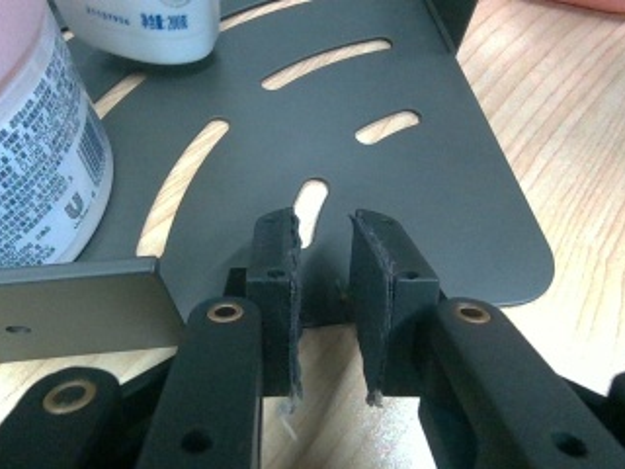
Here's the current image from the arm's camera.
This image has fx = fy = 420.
The 3D distance between point <405, 65> and point <379, 251> comes to 11.0 cm.
The distance from point <165, 155> to point <524, 118> is 12.5 cm.
From the viewpoint of this photo, point <379, 114> is 14.9 cm away.
As far as I can tell, point <450, 196> is 13.2 cm from the camera.
Seen from the camera, point <165, 155> lies at a depth of 13.2 cm.
The real-world distance between point <450, 196> and point <379, 114> is approximately 3.9 cm.
Checking point <569, 215> against point <379, 251>, the one with less depth is point <379, 251>.
From the viewpoint of this photo, point <524, 118> is 15.5 cm away.
